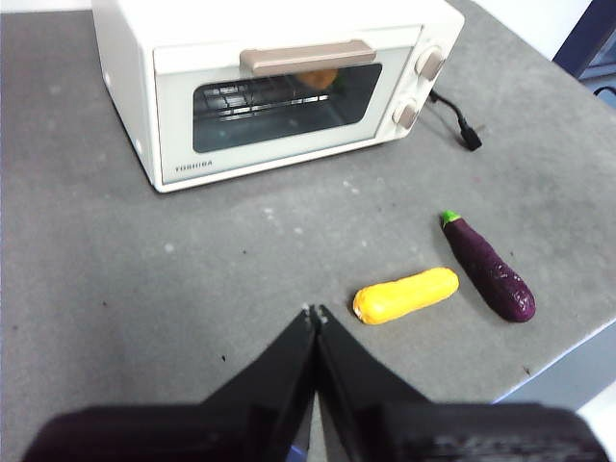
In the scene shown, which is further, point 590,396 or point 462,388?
point 590,396

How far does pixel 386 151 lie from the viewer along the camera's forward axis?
25.68 inches

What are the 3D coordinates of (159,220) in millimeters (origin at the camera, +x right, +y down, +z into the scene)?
(-174, -12, 488)

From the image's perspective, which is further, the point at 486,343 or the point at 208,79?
the point at 486,343

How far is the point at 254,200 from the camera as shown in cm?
53.7

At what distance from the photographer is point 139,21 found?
35.3cm

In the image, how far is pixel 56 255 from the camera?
436 mm

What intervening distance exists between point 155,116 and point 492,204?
46.7 cm

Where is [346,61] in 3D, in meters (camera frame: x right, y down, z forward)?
(0.030, -0.164, 0.422)

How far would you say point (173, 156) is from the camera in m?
0.451

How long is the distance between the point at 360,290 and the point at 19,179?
39.4 cm

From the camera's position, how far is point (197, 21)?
14.55 inches

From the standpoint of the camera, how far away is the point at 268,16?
40.1 cm

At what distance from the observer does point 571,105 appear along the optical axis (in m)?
0.867

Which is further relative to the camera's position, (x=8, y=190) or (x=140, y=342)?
(x=8, y=190)

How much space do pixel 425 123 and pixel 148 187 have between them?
0.447 meters

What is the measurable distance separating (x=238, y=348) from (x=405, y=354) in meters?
0.172

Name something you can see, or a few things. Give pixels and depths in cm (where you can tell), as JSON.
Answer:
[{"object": "yellow corn cob", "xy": [404, 295], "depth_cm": 45.2}, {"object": "potato", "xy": [317, 79], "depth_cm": 46.8}, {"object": "dark purple eggplant-like vegetable", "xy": [488, 267], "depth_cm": 51.2}, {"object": "cream-white oven", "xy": [280, 81]}]
